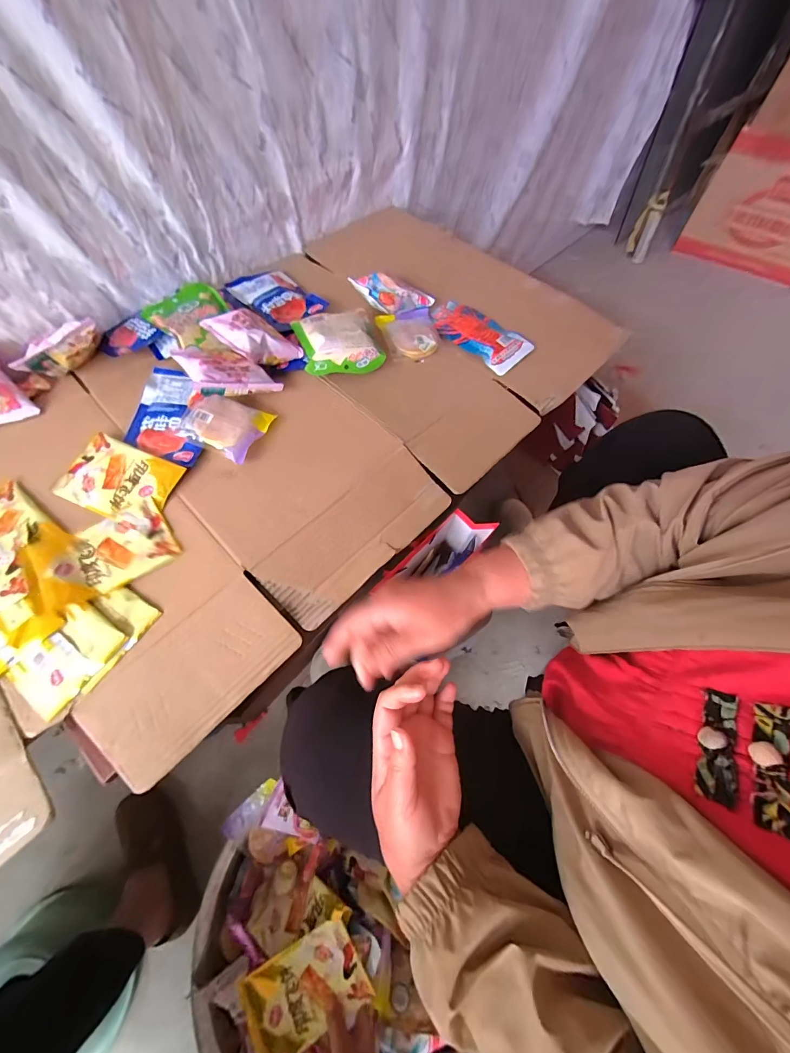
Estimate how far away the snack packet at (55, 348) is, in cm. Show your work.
Endpoints: (13, 371), (95, 322)
Physical size ≈ 14.2 cm
Size in pixels = √((95 - 13)² + (371 - 322)²) = 96 px
Focal length ≈ 370 px
Distance = focal length · physical size / size in pixels = 370 · 14.2 / 96 = 54.7 cm
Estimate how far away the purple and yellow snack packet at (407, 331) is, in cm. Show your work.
Endpoints: (381, 333), (437, 333)
Physical size ≈ 9.9 cm
Size in pixels = 437 - 381 = 56 px
Distance = focal length · physical size / size in pixels = 370 · 9.9 / 56 = 65.4 cm
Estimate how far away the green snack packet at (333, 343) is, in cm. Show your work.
Endpoints: (291, 327), (385, 360)
Physical size ≈ 16.4 cm
Size in pixels = √((385 - 291)² + (360 - 327)²) = 100 px
Distance = focal length · physical size / size in pixels = 370 · 16.4 / 100 = 60.7 cm
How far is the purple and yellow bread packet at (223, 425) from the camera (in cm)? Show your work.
Endpoints: (194, 402), (259, 439)
Physical size ≈ 10.8 cm
Size in pixels = √((259 - 194)² + (439 - 402)²) = 75 px
Distance = focal length · physical size / size in pixels = 370 · 10.8 / 75 = 53.3 cm
